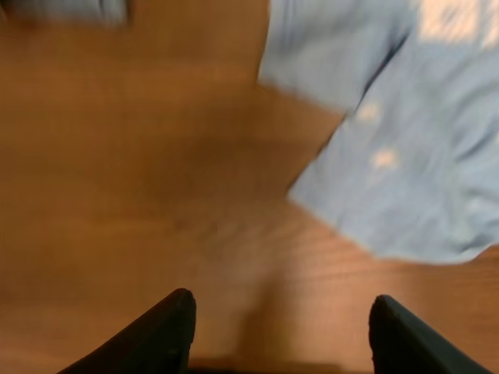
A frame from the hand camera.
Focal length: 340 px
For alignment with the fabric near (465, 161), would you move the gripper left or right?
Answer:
Right
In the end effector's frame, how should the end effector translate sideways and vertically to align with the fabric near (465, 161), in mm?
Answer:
174 mm to the right, 48 mm down
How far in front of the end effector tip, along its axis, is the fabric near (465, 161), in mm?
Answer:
Approx. 233 mm
